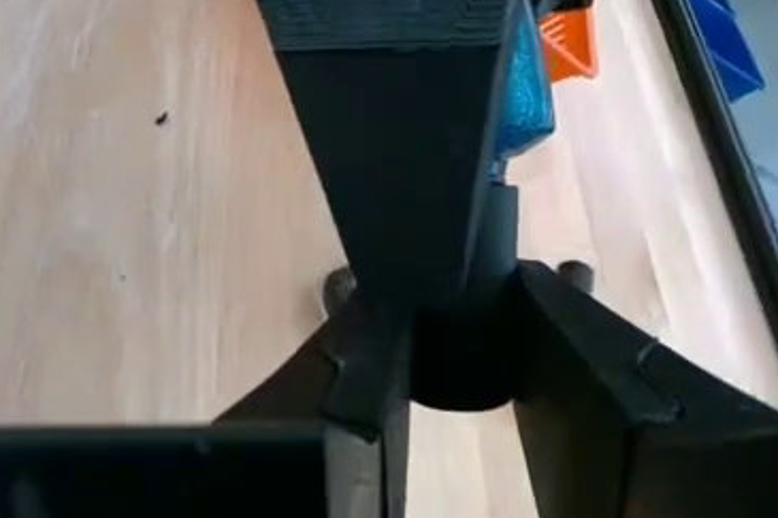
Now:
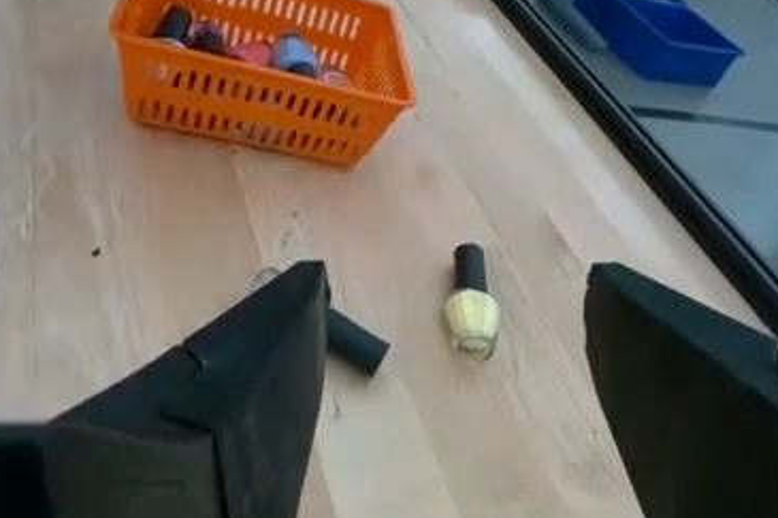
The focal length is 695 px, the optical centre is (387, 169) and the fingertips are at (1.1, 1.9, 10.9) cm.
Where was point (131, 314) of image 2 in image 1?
[186, 227]
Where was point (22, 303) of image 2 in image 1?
[50, 166]
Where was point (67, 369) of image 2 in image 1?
[88, 285]
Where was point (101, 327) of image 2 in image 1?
[144, 235]
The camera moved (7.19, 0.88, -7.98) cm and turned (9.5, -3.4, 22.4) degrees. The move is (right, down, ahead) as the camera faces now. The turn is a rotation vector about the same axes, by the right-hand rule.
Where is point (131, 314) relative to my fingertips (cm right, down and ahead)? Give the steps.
Same point in image 1: (186, 227)
Lens distortion: small
Without the rotation = (186, 227) rotated by (-9.5, 3.4, -22.4) degrees = (283, 408)
Parallax in x = 283 - 131 = 152 px
Pixels from centre = 283 - 387 = -104 px
Depth = (focal length * move right - pixels from centre * move ahead) / parallax = (695 * 7.19 - (-104) * (-7.98)) / 152 = (4997.05 - 829.92) / 152 = 4167.13 / 152 = 27.4 cm
Right of the camera = (x - centre x) * depth / focal length = (131 - 387) * 27.4 / 695 = -10.1 cm
Down from the camera = (y - centre y) * depth / focal length = (314 - 169) * 27.4 / 695 = 5.7 cm
From the fingertips = (right, down, depth) - fingertips = (-10.1, 5.7, 27.4) - (1.1, 1.9, 10.9) = (-11.2, 3.8, 16.5) cm
Between the fingers? no
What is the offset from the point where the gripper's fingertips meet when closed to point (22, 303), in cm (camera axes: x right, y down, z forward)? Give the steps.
Same point in image 1: (50, 166)
Lens distortion: small
Without the rotation = (50, 166) rotated by (-9.5, 3.4, -22.4) degrees = (136, 400)
Parallax in x = 136 - 22 = 114 px
Pixels from centre = 136 - 387 = -251 px
Depth = (focal length * move right - pixels from centre * move ahead) / parallax = (695 * 7.19 - (-251) * (-7.98)) / 114 = (4997.05 - 2002.98) / 114 = 2994.07 / 114 = 26.3 cm
Right of the camera = (x - centre x) * depth / focal length = (22 - 387) * 26.3 / 695 = -13.8 cm
Down from the camera = (y - centre y) * depth / focal length = (303 - 169) * 26.3 / 695 = 5.1 cm
From the fingertips = (right, down, depth) - fingertips = (-13.8, 5.1, 26.3) - (1.1, 1.9, 10.9) = (-14.9, 3.2, 15.4) cm
Between the fingers? no
